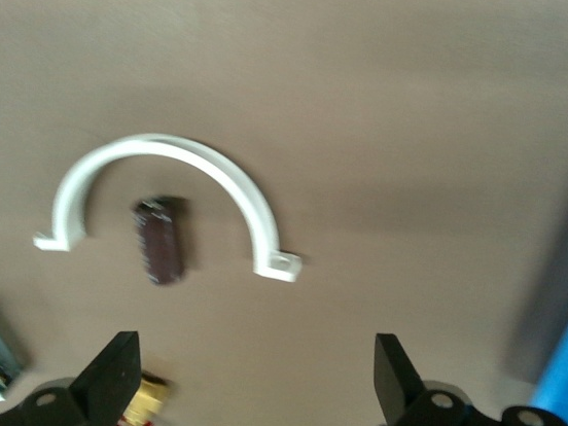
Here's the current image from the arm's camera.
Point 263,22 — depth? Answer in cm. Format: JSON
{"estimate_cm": 23.8}
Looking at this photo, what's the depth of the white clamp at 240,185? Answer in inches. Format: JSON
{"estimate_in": 10.4}
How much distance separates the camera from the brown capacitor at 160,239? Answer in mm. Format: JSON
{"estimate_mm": 283}
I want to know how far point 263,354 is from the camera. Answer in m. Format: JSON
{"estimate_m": 0.351}
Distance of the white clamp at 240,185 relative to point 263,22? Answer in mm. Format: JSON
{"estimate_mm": 102}
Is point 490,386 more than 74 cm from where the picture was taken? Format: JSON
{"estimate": false}
